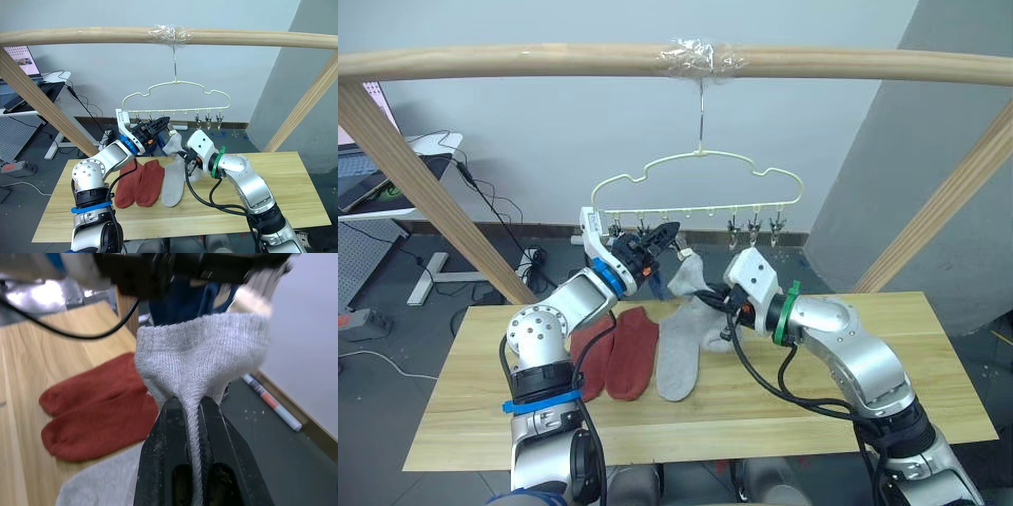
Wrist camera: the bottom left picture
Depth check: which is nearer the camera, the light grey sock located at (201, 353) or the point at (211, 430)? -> Of the light grey sock located at (201, 353) and the point at (211, 430), the one in front from the camera's view is the point at (211, 430).
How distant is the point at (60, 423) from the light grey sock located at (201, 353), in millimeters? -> The straight-line distance between the light grey sock located at (201, 353) and the point at (60, 423) is 275 millimeters.
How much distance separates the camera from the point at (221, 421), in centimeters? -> The distance from the camera to the point at (221, 421) is 6.9 centimeters.
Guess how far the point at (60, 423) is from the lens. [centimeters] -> The point at (60, 423) appears at a camera distance of 29.2 centimeters.
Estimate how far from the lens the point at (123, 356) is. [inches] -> The point at (123, 356) has a depth from the camera of 15.8 inches.
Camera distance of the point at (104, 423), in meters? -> The point at (104, 423) sits 0.314 meters from the camera.
